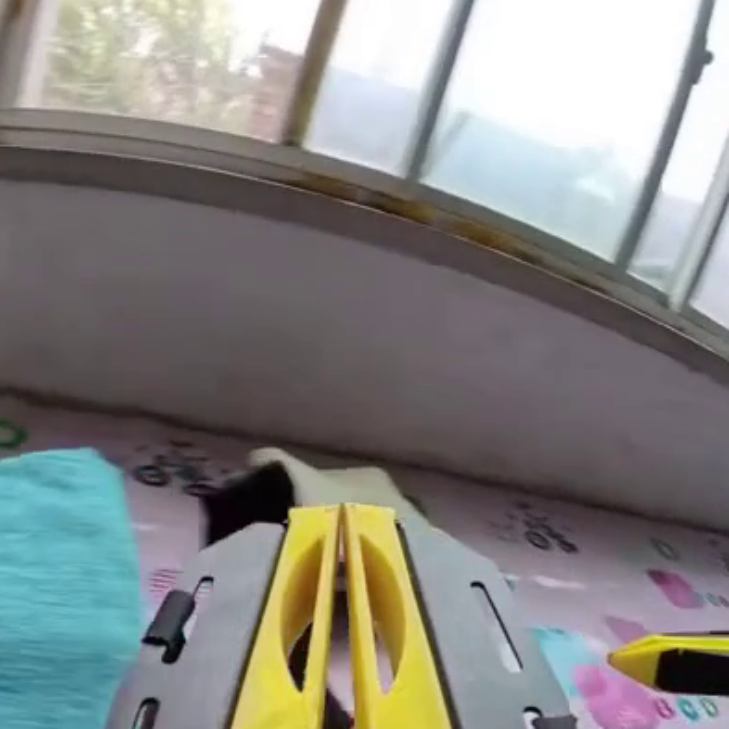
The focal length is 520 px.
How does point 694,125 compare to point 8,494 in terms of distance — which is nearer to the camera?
point 8,494

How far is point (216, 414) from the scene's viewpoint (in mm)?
1031

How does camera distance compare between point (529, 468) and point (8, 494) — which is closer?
point (8, 494)

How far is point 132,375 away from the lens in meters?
0.971

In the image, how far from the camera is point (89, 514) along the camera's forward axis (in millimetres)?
376

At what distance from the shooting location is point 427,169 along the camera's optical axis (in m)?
1.186

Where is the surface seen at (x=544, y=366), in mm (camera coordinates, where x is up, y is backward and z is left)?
(9, -1114, -388)

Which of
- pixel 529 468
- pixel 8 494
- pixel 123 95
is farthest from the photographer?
pixel 529 468

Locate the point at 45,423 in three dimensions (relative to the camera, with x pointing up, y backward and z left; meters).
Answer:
(-0.082, -0.869, 0.597)

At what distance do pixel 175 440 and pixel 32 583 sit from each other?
689 millimetres

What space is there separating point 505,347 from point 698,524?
0.961 metres

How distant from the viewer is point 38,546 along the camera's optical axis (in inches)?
12.58

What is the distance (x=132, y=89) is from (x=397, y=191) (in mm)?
613

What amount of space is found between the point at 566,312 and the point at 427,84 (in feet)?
1.917

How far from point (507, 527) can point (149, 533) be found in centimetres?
69.7

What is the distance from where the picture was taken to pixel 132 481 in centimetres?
78.3

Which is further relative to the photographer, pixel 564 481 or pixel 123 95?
pixel 564 481

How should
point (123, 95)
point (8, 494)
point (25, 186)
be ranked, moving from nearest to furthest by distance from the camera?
point (8, 494)
point (25, 186)
point (123, 95)

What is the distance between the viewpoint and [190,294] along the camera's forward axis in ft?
3.071

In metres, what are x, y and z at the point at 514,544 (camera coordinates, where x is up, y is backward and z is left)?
(-0.334, -0.950, -0.298)

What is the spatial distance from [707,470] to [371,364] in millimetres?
1058

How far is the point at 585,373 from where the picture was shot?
1.138 meters

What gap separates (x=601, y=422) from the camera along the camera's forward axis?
1.197 meters
